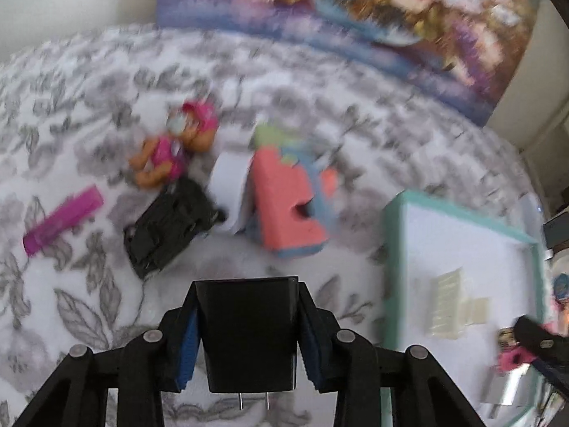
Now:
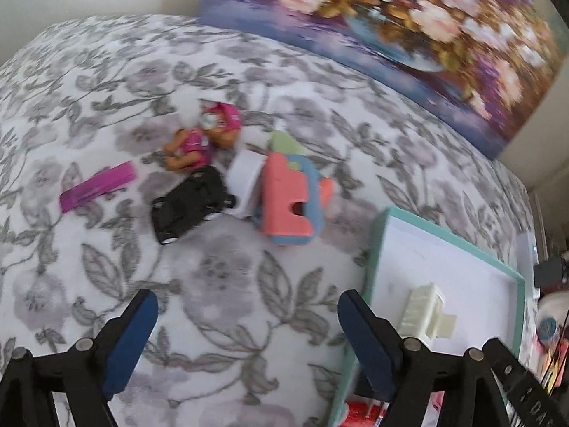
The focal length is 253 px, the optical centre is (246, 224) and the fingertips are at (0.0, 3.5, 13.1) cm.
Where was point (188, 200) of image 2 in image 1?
[166, 222]
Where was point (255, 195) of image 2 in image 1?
[246, 202]
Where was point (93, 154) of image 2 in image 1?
[54, 184]
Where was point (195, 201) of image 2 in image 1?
[175, 221]
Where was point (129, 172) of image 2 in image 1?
[95, 198]
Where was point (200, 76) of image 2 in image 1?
[164, 79]
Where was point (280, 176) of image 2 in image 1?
[274, 174]
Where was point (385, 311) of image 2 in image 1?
[414, 310]
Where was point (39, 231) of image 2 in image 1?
[8, 281]
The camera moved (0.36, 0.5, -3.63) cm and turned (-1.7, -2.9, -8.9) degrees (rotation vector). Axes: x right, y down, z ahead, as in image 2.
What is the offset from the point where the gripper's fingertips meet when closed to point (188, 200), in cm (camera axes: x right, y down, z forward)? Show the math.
Match in image 1: (166, 222)
Lens distortion: small
With the camera's turn undone = (166, 222) rotated by (1.7, 2.9, 8.9) degrees = (182, 203)
Disparity in x = 182 - 188 = -6 px, too small to triangulate
Depth ≈ 17.0 cm
Right of the camera = (x - centre x) * depth / focal length = (188 - 246) * 17.0 / 253 = -3.9 cm
Down from the camera = (y - centre y) * depth / focal length = (200 - 224) * 17.0 / 253 = -1.6 cm
From the fingertips = (right, down, depth) - fingertips = (-3.9, -1.6, 17.0) - (0.0, 3.5, 13.1) = (-3.9, -5.1, 3.9) cm
Between the fingers? no
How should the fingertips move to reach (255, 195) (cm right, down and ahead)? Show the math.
Match in image 1: (246, 202)
Lens distortion: small
With the camera's turn undone = (246, 202) rotated by (1.7, 2.9, 8.9) degrees = (263, 196)
Disparity in x = 263 - 255 = 8 px, too small to triangulate
Depth ≈ 18.5 cm
Right of the camera = (x - centre x) * depth / focal length = (255 - 246) * 18.5 / 253 = 0.7 cm
Down from the camera = (y - centre y) * depth / focal length = (195 - 224) * 18.5 / 253 = -2.1 cm
From the fingertips = (right, down, depth) - fingertips = (0.7, -2.1, 18.5) - (0.0, 3.5, 13.1) = (0.7, -5.6, 5.4) cm
Between the fingers? no
